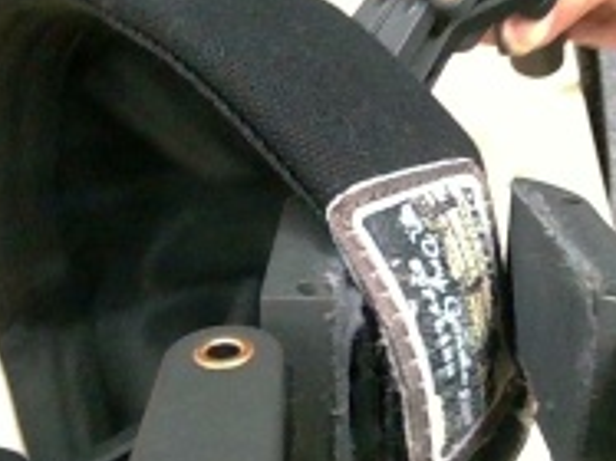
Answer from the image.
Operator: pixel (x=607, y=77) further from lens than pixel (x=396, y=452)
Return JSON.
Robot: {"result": true}
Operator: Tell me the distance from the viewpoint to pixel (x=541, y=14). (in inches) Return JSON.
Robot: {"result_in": 7.9}
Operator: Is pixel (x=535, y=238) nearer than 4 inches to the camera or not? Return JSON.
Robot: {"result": true}
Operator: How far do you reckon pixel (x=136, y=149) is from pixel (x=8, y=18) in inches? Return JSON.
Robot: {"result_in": 2.1}
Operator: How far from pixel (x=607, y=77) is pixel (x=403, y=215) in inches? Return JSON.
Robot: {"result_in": 48.9}
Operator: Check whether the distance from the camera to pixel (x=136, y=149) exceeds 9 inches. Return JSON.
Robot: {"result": false}
